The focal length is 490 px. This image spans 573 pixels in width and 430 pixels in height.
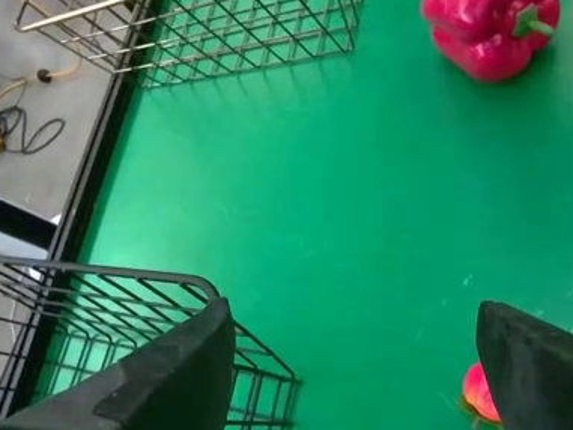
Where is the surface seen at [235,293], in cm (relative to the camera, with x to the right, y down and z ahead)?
(-3.7, 5.8, 35.6)

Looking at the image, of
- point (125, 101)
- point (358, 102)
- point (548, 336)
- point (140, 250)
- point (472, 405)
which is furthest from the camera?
point (125, 101)

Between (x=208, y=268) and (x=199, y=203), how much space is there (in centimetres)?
6.2

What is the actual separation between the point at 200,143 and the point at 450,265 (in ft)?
0.824

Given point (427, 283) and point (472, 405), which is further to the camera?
point (427, 283)

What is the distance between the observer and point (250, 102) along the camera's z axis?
1.419ft

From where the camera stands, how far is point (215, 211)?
40.0 centimetres

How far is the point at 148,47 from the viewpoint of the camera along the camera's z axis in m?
0.538

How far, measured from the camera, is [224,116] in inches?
17.35

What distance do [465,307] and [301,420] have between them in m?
0.120

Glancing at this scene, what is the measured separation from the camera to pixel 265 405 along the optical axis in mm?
309

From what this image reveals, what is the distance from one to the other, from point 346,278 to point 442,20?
17.7 cm

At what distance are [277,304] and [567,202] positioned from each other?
0.630 ft

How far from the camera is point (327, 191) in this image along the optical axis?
35.3 centimetres

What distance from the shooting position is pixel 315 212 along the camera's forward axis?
351 mm

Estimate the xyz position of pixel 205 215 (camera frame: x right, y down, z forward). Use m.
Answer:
(-0.066, 0.001, 0.403)

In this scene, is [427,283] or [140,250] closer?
[427,283]

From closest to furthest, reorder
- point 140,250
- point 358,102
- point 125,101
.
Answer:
1. point 358,102
2. point 140,250
3. point 125,101

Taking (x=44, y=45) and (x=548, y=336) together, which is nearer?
(x=548, y=336)

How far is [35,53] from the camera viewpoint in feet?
8.941

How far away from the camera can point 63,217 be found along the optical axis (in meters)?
0.468

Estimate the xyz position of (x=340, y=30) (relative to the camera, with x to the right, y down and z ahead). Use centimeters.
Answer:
(4.6, -15.4, 41.3)

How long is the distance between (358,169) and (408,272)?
0.289 ft
